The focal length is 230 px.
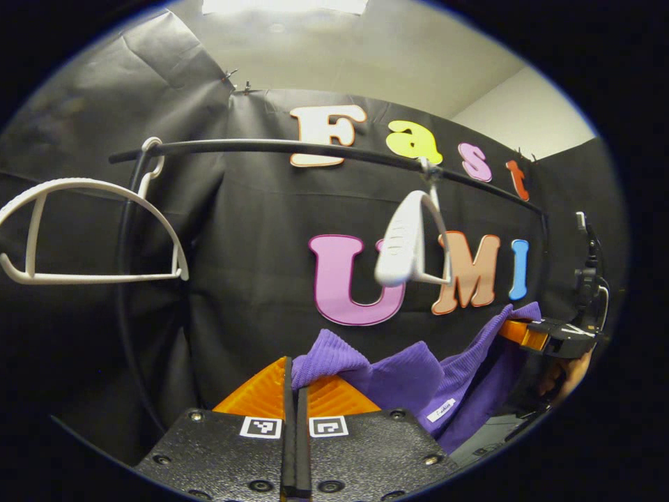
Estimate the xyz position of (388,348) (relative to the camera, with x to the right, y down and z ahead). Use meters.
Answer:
(0.176, 0.330, 0.605)

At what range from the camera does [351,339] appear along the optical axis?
58.8cm

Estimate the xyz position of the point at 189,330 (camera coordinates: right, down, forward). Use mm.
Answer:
(-379, 247, 470)

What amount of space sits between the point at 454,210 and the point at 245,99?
91.5 centimetres

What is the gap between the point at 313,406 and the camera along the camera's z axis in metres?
0.080

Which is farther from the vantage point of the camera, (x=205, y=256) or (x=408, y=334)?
(x=408, y=334)

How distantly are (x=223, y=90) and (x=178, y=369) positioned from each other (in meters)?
1.027

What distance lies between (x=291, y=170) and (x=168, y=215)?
37.8cm

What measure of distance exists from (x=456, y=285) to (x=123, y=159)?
847mm

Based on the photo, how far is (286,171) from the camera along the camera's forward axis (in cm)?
60.7

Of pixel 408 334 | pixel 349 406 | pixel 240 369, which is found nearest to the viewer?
pixel 349 406

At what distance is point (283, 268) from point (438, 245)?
0.470m

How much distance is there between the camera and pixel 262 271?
0.552 m

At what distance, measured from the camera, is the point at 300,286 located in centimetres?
57.1

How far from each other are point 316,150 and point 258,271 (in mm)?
412

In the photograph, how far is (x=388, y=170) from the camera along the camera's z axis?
66.3 cm

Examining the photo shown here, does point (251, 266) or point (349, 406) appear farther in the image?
point (251, 266)

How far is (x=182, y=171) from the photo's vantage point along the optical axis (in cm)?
39.7

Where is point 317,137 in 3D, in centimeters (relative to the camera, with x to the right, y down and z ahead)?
(-4.0, -42.1, 64.3)

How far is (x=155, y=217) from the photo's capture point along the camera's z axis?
0.332 meters

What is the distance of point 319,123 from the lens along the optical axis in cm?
64.8

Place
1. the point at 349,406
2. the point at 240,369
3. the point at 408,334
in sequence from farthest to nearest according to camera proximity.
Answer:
the point at 408,334 > the point at 240,369 > the point at 349,406

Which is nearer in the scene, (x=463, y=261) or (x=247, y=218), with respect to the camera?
(x=247, y=218)
